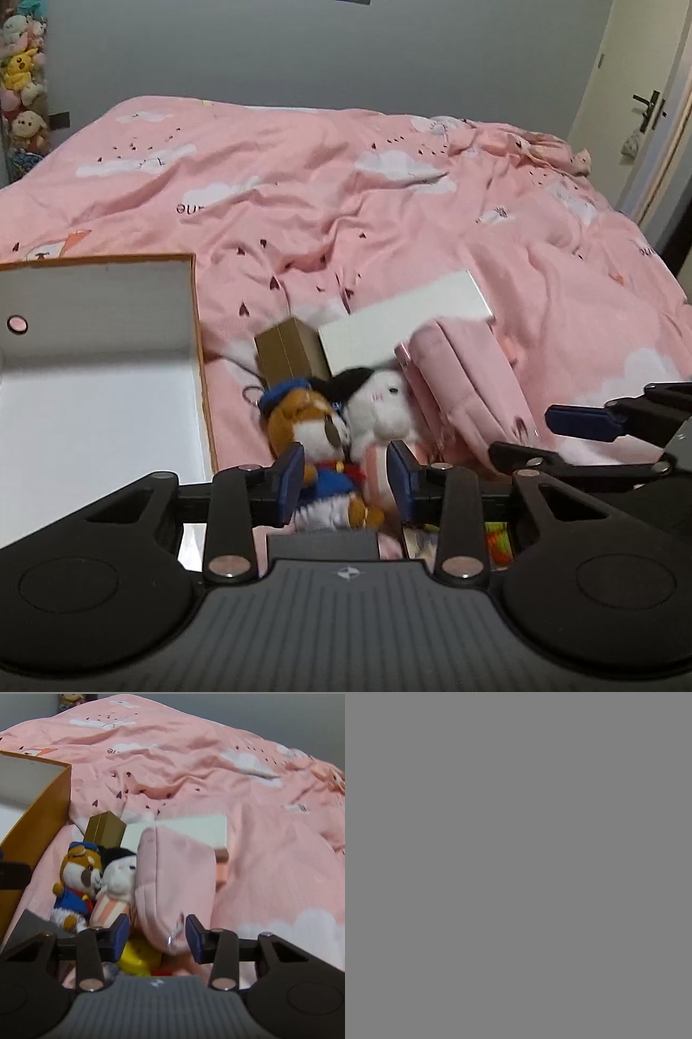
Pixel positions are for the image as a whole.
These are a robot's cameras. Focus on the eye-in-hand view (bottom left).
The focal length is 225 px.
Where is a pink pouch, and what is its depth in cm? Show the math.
Position in the image: (177, 880)
Edge pixels: (168, 954), (180, 834)
Size in pixels = √((180 − 168)² + (954 − 834)²) = 121 px
Physical size ≈ 12.2 cm
Distance = focal length × physical size ÷ size in pixels = 225 × 12.2 ÷ 121 = 22.7 cm
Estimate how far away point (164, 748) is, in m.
0.545
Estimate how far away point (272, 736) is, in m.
1.509
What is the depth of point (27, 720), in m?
1.443
